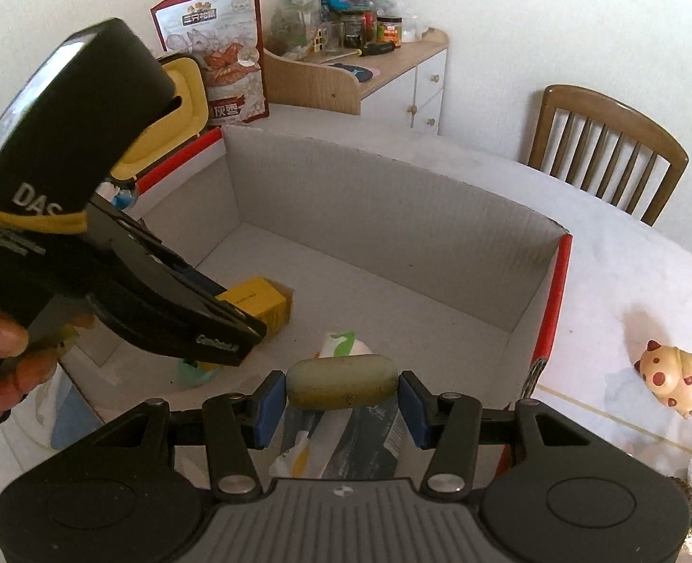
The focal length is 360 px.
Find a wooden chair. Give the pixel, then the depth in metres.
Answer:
[608,152], 0.746 metres

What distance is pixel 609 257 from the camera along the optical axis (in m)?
0.315

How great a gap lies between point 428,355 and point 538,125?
84.0cm

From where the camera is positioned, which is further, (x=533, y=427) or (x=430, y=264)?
(x=430, y=264)

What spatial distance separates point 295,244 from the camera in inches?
12.70

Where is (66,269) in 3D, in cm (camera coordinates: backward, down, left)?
(-8.4, -0.4, 8.5)

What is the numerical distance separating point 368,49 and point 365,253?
628mm

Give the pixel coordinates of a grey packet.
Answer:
[369,434]

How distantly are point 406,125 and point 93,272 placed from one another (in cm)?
78.7

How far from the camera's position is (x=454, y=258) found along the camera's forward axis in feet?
0.789

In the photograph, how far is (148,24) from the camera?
43.8 cm

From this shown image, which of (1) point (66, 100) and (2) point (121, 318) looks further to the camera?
(2) point (121, 318)

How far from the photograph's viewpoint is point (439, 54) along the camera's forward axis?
807 mm

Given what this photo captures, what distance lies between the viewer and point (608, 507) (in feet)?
0.129

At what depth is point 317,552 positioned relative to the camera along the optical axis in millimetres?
39

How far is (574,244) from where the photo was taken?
0.326m

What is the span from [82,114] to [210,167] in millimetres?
224

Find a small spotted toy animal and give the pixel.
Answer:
[675, 377]

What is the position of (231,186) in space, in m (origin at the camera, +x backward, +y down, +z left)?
(-0.312, -0.088, 0.106)

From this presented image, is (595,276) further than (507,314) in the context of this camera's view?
Yes

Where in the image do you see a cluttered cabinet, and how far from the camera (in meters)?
[384,57], 0.677 meters
